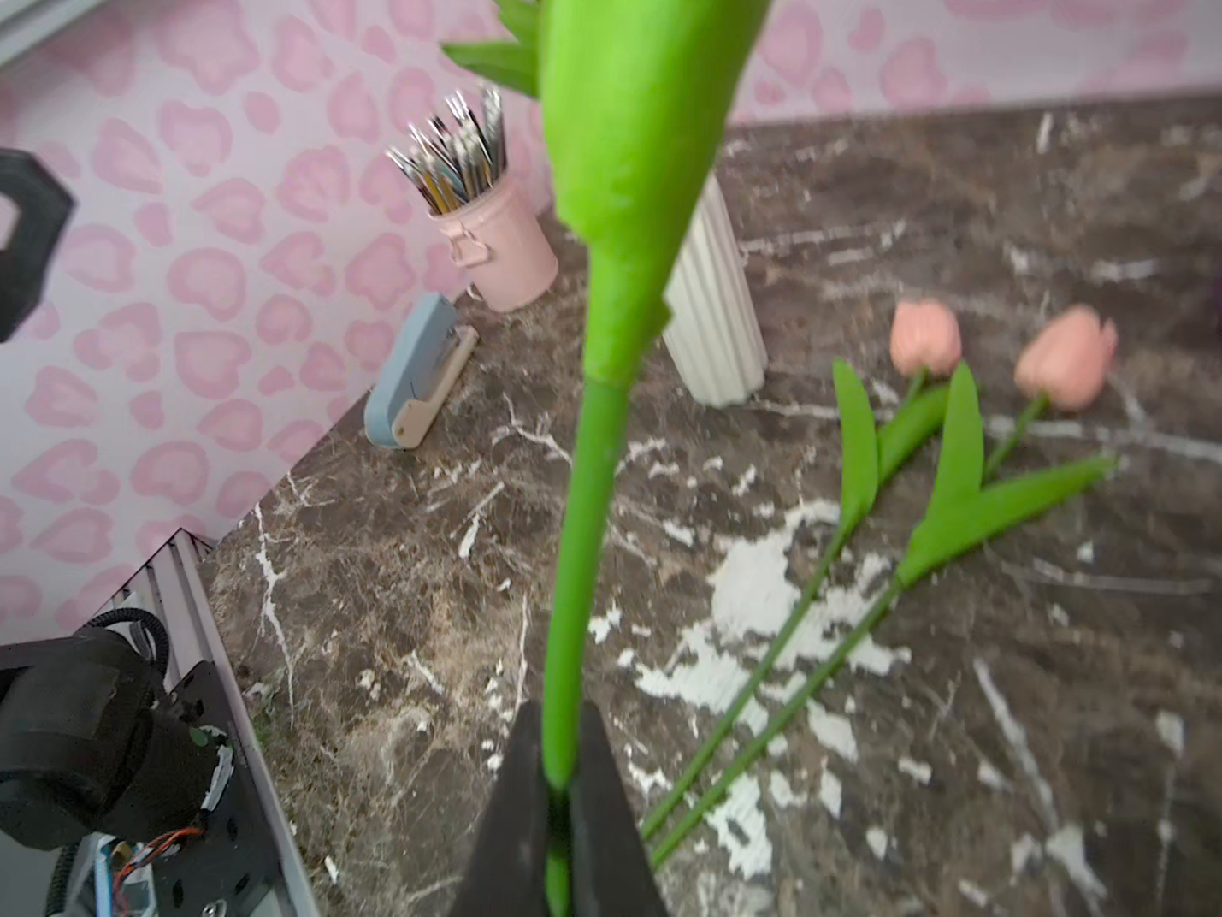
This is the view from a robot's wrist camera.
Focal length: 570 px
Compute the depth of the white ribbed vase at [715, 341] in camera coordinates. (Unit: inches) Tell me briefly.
The estimated depth of the white ribbed vase at [715, 341] from the camera is 14.1 inches.
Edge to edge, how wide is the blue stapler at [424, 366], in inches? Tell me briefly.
The blue stapler at [424, 366] measures 2.5 inches across.
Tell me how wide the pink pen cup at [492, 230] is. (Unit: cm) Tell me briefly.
Edge to edge, the pink pen cup at [492, 230] spans 8.6 centimeters.
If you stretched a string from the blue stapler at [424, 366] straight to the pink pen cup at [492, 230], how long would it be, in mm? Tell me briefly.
Straight-line distance, the blue stapler at [424, 366] to the pink pen cup at [492, 230]: 139 millimeters.
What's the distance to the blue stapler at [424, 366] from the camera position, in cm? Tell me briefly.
From where the picture was taken, the blue stapler at [424, 366] is about 54.3 centimeters away.
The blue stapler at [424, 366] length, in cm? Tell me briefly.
The overall length of the blue stapler at [424, 366] works out to 14.7 centimeters.
